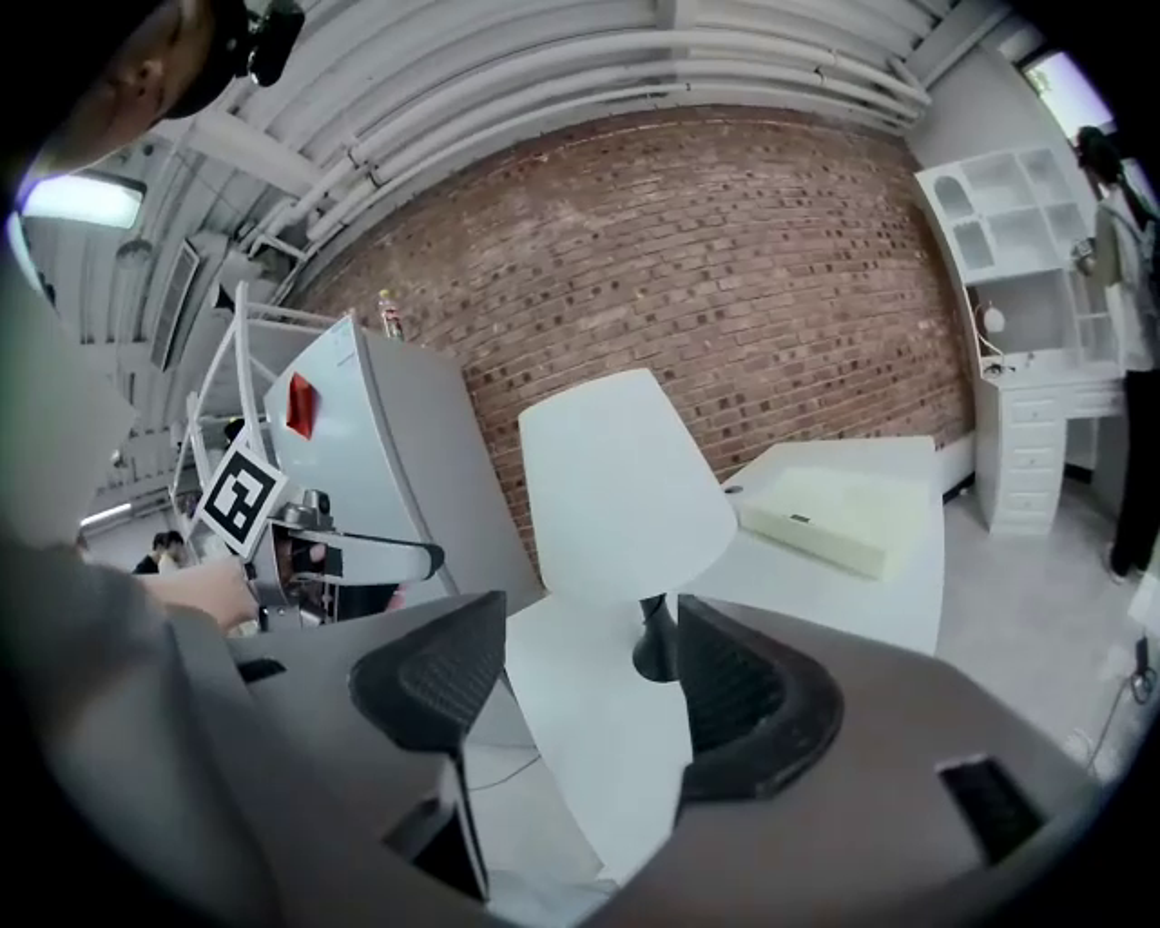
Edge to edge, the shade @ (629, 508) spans 17 cm.
